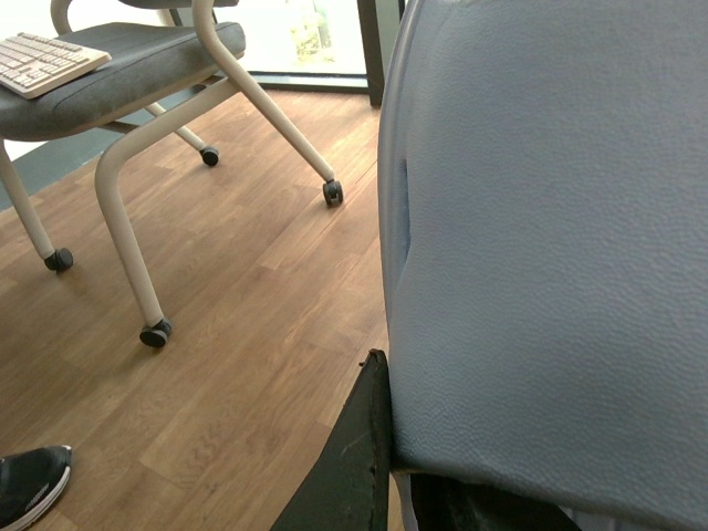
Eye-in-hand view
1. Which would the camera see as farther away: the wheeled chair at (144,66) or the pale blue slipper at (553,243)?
the wheeled chair
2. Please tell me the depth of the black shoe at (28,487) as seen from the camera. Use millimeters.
639 millimeters
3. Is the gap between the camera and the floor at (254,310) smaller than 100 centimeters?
yes
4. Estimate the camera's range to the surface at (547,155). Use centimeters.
6.1 centimeters
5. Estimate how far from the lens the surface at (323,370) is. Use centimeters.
71.8 centimeters
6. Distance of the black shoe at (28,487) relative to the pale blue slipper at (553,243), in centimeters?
83.0 centimeters
